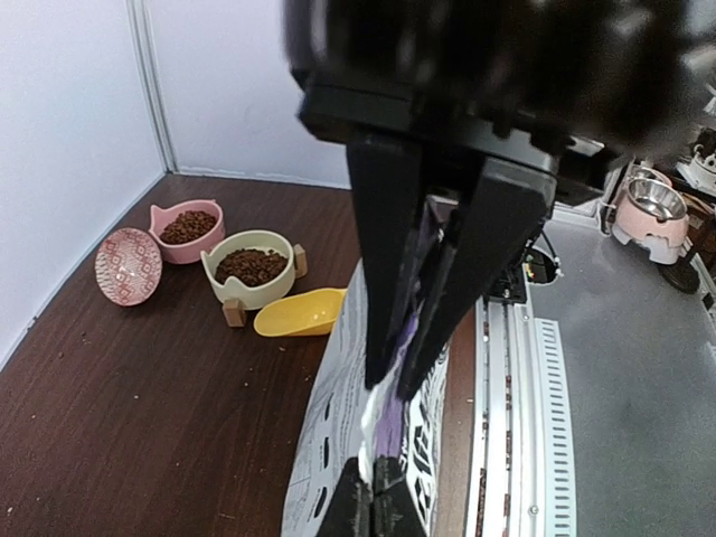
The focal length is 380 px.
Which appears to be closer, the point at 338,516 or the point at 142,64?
the point at 338,516

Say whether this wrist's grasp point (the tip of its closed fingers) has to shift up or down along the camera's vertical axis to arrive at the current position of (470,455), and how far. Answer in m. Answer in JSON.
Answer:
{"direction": "down", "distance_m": 0.143}

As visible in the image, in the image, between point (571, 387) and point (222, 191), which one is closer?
point (571, 387)

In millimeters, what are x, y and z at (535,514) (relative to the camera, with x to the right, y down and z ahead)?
(178, 249, 322)

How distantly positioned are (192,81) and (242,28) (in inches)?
6.74

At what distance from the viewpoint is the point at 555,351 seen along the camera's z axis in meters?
0.476

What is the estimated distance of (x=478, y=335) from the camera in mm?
499

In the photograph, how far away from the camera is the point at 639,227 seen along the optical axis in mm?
598

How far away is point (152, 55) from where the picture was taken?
0.636 m

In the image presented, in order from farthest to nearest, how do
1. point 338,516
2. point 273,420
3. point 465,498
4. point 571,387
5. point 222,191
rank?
point 222,191, point 571,387, point 273,420, point 465,498, point 338,516

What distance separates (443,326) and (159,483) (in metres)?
0.398

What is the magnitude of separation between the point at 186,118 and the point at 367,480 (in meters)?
0.896

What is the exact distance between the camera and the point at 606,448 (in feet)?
1.218

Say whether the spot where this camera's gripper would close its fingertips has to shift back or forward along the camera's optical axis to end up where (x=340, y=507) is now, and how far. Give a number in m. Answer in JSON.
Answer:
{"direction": "back", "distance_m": 0.025}

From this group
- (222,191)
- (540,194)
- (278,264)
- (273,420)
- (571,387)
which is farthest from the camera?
(222,191)

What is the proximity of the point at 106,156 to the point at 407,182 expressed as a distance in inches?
31.23

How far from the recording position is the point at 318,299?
1.556 feet

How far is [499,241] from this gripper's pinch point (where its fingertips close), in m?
0.072

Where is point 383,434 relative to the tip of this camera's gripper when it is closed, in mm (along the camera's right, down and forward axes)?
(3, -10, 5)

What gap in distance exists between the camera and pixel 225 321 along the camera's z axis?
19.59 inches

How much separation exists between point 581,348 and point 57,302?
0.851 metres

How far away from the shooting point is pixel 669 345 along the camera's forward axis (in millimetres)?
478

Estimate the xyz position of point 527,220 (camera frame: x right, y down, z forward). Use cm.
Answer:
(4.2, -1.5, 9.2)

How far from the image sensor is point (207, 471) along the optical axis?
350mm

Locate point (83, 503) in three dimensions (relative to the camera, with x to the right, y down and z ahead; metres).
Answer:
(-0.329, 0.258, 0.294)

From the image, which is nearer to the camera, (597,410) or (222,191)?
(597,410)

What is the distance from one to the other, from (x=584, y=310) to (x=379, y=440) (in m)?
0.553
